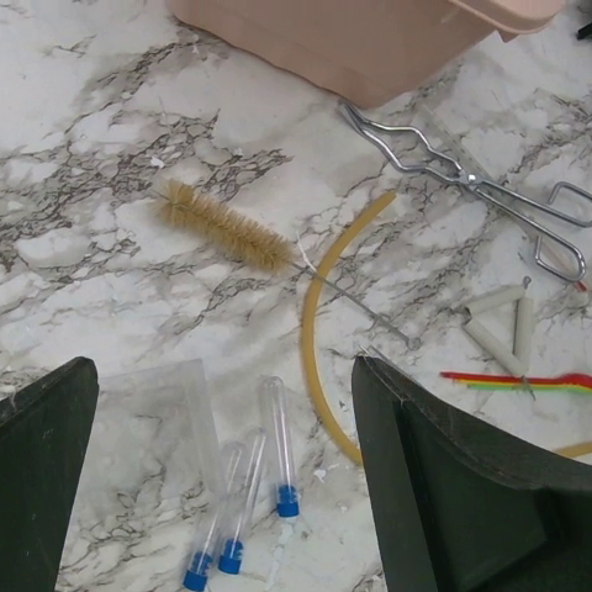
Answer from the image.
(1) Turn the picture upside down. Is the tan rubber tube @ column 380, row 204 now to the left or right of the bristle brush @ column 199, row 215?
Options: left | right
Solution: left
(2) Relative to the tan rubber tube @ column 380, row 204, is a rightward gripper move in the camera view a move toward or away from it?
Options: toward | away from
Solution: toward
